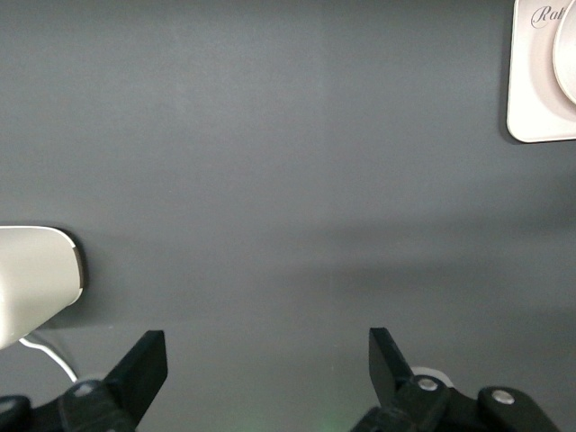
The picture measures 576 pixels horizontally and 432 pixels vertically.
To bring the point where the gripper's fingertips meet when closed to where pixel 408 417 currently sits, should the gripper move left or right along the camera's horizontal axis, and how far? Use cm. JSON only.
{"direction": "right", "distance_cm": 4.0}

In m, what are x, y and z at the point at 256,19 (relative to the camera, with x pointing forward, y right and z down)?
(0.489, -0.048, -0.283)

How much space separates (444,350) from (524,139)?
366 millimetres

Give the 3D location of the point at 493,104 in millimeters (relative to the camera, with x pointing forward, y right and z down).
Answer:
(512, 300, -170)

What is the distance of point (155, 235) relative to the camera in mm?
558

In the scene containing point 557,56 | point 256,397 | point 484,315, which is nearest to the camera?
point 557,56

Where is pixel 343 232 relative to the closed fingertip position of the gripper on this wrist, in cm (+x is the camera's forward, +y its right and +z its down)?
(39.1, 9.4, -4.2)

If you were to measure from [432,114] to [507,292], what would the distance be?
0.321m

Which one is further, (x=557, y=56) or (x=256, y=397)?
(x=256, y=397)

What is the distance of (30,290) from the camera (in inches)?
17.46

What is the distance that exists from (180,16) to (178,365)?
0.559 m

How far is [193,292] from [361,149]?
0.356 meters

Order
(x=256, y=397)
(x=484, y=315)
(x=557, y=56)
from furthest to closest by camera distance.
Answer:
(x=256, y=397) > (x=484, y=315) > (x=557, y=56)

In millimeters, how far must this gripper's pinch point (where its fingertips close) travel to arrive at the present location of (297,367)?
486

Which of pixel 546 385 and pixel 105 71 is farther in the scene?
pixel 546 385

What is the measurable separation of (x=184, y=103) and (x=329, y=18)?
24.2 cm

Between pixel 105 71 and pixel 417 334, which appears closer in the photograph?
pixel 105 71

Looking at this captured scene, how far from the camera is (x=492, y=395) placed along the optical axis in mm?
98

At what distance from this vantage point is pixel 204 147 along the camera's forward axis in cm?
52.8

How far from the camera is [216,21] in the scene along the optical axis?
0.490 m

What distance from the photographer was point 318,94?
20.09 inches

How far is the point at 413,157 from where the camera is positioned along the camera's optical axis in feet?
1.736

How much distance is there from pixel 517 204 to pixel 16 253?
2.368ft

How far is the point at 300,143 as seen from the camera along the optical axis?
20.70 inches

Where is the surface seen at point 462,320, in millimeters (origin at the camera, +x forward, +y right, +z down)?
(587, 290, 171)

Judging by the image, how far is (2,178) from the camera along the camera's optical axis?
0.539m

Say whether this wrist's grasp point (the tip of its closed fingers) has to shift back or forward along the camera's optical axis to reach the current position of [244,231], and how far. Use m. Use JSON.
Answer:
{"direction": "forward", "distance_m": 0.392}
